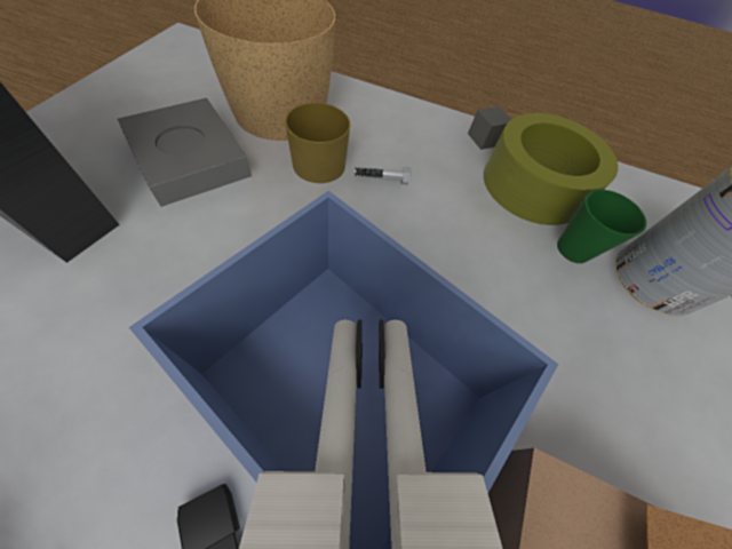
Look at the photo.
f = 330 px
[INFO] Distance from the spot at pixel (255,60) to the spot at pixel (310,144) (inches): 3.1
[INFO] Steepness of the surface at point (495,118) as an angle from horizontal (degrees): 0
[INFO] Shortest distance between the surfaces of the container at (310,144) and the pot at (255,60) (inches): 0.4
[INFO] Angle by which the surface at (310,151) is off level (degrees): 87
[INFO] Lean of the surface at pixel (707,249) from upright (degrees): 0
